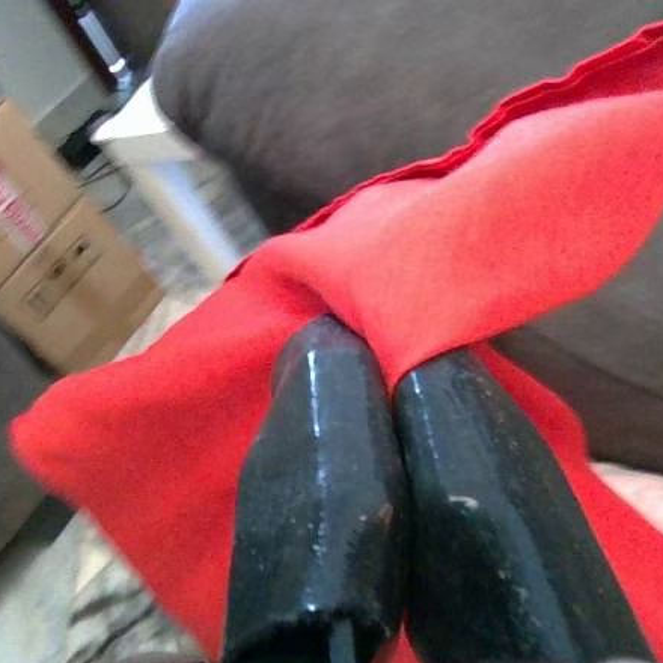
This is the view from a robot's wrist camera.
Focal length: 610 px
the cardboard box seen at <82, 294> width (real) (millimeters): 235
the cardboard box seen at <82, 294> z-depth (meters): 1.018
